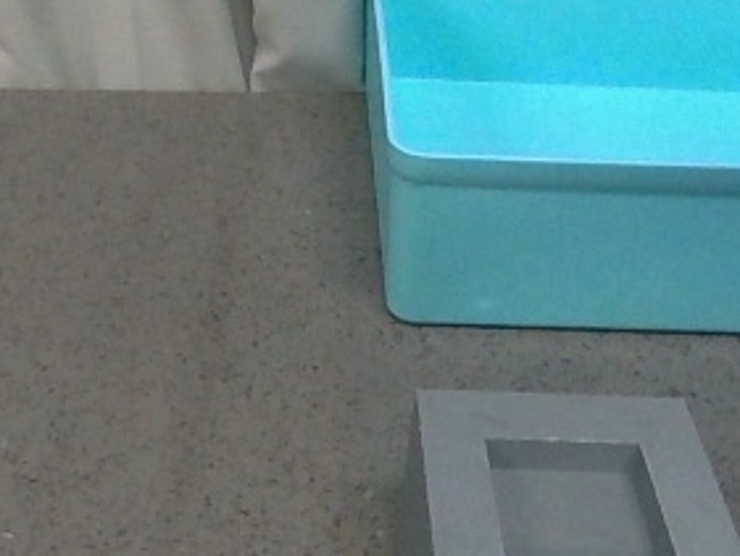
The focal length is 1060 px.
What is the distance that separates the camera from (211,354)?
0.473 m

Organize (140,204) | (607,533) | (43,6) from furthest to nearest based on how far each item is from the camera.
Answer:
1. (43,6)
2. (140,204)
3. (607,533)

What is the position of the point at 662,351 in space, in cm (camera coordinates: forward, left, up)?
(50.0, -13.3, -3.2)

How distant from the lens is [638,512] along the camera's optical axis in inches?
13.54

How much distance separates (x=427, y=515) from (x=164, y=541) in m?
0.119

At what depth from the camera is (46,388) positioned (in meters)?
0.447

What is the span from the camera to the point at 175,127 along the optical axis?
2.017 feet

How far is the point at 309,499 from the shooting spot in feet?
1.370

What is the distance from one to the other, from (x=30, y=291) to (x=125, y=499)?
13.4 cm

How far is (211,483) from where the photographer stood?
1.373ft

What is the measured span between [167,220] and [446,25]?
0.218m

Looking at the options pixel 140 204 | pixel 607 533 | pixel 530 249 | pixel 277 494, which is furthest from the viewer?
pixel 140 204

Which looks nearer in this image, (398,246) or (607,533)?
(607,533)

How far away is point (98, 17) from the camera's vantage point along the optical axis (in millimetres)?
610

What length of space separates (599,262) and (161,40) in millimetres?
304

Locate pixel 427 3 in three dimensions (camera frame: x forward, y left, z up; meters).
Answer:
(0.628, -0.035, 0.166)

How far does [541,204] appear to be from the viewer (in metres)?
0.445

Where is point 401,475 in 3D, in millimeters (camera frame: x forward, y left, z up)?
(430, -12, -77)

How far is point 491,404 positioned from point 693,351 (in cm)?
18.1

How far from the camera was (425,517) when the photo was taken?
332 millimetres

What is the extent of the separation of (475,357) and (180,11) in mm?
277

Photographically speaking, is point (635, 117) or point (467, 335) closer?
point (467, 335)
